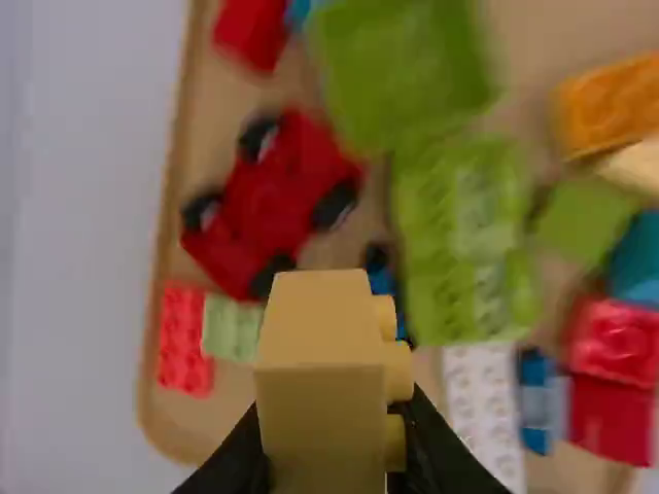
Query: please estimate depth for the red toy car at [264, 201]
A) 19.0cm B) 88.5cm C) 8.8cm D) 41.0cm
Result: A
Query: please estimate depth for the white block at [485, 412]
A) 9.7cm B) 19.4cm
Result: B
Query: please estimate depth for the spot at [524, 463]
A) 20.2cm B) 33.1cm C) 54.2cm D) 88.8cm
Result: A
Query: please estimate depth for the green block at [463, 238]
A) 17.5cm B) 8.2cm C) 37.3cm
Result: A
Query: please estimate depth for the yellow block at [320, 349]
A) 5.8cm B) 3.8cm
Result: A
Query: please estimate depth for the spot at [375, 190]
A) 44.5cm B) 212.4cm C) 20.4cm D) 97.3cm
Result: C
